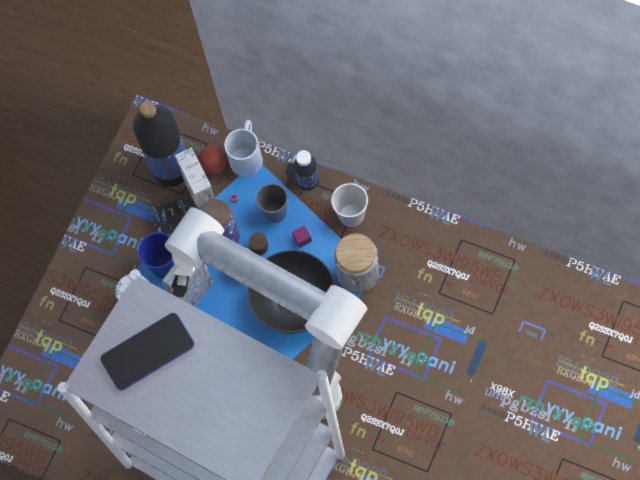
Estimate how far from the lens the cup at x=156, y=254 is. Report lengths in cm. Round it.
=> 331 cm.
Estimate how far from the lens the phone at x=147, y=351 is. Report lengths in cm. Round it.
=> 261 cm.
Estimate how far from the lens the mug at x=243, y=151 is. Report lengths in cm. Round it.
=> 339 cm.
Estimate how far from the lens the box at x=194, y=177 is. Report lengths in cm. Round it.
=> 319 cm.
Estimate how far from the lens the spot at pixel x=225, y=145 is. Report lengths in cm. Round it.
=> 330 cm.
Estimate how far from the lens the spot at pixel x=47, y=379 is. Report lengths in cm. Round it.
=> 325 cm.
